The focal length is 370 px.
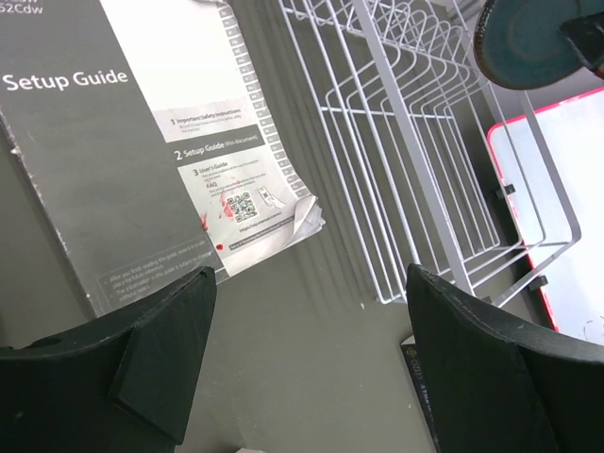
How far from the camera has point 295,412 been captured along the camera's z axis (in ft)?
0.907

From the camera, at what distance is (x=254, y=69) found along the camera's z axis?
1.114 feet

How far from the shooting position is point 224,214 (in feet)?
0.898

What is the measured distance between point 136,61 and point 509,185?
1.669 feet

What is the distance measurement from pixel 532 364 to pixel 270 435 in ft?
0.792

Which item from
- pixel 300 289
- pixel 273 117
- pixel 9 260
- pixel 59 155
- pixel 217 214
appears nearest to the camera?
pixel 9 260

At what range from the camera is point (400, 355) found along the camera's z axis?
14.21 inches

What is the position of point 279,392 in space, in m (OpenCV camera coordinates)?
(-0.020, 0.123, 0.273)

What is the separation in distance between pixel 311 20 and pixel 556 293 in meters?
0.519

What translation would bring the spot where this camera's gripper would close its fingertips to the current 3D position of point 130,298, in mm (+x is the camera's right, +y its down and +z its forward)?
(-107, 24, 72)

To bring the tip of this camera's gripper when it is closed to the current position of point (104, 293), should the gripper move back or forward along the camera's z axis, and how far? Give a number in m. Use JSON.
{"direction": "forward", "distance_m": 0.064}

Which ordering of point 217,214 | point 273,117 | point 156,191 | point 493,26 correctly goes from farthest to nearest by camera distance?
point 493,26 > point 273,117 > point 217,214 > point 156,191

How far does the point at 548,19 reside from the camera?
14.82 inches

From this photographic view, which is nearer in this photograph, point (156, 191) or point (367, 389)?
point (156, 191)

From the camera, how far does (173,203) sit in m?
0.253

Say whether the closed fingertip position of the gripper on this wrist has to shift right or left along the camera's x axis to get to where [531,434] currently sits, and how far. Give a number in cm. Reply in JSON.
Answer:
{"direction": "right", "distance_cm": 4.0}

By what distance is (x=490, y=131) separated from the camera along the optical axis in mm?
551

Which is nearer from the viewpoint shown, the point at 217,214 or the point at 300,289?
the point at 217,214

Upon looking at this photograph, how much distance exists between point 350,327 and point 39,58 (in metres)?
0.303

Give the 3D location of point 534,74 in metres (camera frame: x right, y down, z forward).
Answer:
(0.257, -0.172, 0.410)

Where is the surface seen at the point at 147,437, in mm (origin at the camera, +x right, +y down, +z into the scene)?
(-39, 51, 89)

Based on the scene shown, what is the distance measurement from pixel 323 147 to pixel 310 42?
13.0 centimetres

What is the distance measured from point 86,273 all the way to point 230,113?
0.162m

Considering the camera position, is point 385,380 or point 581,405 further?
point 385,380

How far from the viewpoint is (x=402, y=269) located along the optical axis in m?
0.389

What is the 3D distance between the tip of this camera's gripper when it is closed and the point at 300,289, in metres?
0.163

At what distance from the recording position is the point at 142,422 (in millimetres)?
87
